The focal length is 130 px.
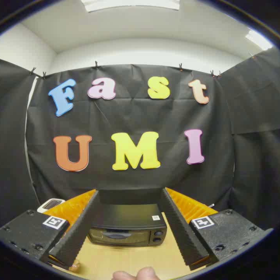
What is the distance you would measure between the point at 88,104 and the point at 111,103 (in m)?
0.19

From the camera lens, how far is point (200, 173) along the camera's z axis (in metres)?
0.96

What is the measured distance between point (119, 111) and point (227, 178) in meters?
1.23

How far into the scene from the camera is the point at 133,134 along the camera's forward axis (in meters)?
0.97

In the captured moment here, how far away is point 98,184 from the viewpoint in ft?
2.79

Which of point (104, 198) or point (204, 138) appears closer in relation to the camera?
point (104, 198)

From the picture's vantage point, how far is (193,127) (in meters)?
1.03

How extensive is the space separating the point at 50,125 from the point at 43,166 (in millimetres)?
399

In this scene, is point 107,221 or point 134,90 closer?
point 107,221

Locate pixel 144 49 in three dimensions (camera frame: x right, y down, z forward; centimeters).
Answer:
(8.4, -131.2, 122.1)

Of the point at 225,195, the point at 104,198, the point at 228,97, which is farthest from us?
the point at 228,97

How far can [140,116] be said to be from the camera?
1.00 meters

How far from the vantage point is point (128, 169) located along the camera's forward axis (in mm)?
913

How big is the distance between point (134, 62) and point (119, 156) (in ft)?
3.68

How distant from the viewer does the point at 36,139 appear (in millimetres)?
808

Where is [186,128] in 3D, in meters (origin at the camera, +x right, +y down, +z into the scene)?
(0.398, -0.110, 1.030)

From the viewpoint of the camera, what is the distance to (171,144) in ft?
3.25
